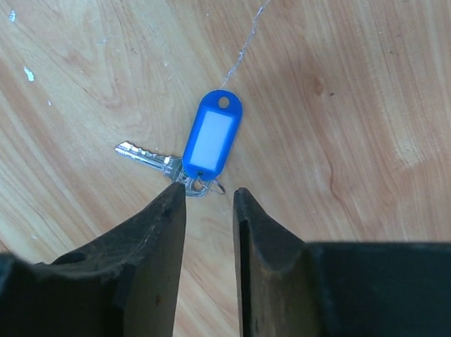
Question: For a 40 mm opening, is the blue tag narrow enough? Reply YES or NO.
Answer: YES

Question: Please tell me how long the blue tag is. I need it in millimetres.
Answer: 47 mm

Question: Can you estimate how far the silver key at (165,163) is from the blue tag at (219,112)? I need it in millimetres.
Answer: 40 mm

